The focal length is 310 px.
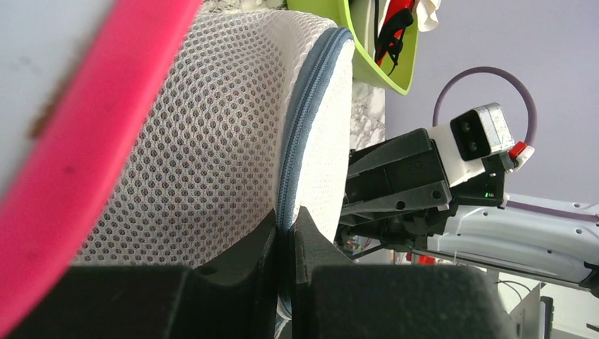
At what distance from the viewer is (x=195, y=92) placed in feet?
0.46

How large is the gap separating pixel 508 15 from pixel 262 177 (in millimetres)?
678

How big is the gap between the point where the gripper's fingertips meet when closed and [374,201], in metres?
0.15

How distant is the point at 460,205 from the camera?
1.225 ft

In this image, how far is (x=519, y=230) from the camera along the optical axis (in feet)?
1.23

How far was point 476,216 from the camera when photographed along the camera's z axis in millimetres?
388

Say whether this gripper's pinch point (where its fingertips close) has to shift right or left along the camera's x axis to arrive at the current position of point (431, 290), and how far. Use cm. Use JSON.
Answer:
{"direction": "right", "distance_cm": 2.1}

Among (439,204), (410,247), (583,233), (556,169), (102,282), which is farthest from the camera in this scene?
(556,169)

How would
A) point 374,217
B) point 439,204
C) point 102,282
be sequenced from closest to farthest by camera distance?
point 102,282 → point 439,204 → point 374,217

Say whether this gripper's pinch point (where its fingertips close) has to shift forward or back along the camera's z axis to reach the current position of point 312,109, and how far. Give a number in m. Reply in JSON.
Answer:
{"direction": "back", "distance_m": 0.034}

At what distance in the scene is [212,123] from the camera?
140 mm

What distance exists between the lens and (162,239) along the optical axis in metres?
0.14

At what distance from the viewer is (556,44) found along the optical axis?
568 millimetres

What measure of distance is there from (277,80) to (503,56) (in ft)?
2.17

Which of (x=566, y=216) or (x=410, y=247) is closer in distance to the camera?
(x=566, y=216)

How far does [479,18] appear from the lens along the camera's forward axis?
0.60m

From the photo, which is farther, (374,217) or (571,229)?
(571,229)

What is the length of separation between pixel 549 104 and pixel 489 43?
0.17 m

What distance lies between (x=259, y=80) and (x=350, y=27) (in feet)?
0.61

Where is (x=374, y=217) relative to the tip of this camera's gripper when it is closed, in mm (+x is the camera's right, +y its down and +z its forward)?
(80, 26, 160)

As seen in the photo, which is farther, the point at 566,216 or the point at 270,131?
the point at 566,216

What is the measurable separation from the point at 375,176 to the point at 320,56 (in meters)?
0.18

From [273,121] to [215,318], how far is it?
109 millimetres

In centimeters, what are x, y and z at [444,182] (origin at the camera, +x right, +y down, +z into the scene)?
(12.6, 0.8, 27.1)

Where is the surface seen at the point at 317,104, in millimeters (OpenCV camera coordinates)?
(6, -26, 116)

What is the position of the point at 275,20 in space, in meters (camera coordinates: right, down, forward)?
(-0.014, -0.077, 0.153)

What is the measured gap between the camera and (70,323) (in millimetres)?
30
